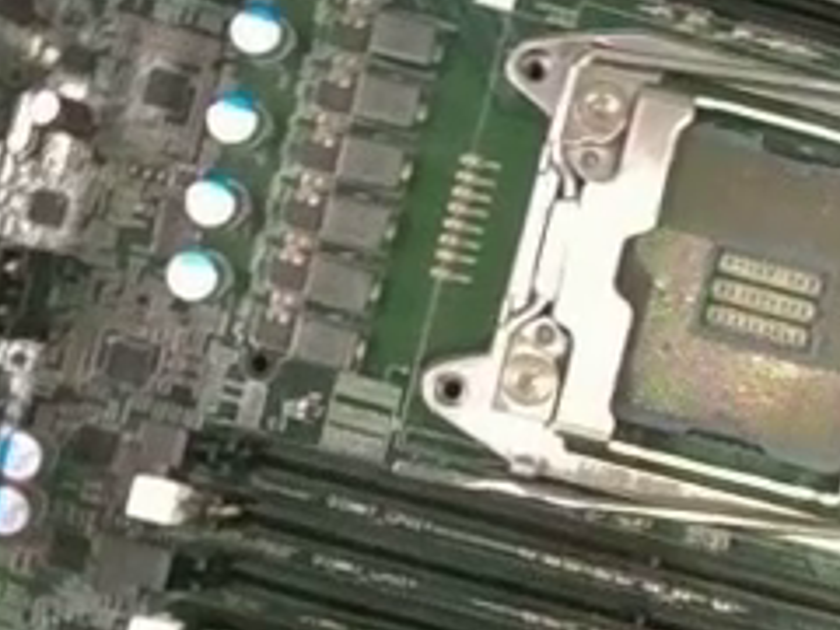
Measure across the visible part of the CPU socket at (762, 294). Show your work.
True size ≈ 7.7 cm
Opposite edges: (722, 522), (801, 74)
Size in pixels = √((801 − 722)² + (522 − 74)²) = 455 px
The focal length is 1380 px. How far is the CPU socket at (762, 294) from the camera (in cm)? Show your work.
Depth = focal length × true size ÷ size in pixels = 1380 × 7.7 ÷ 455 = 23.4 cm
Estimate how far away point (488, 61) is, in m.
0.235
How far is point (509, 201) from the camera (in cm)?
23.5
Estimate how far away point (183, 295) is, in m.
0.227
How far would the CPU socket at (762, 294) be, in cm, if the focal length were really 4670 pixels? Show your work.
Depth = focal length × true size ÷ size in pixels = 4670 × 7.7 ÷ 455 = 79.0 cm
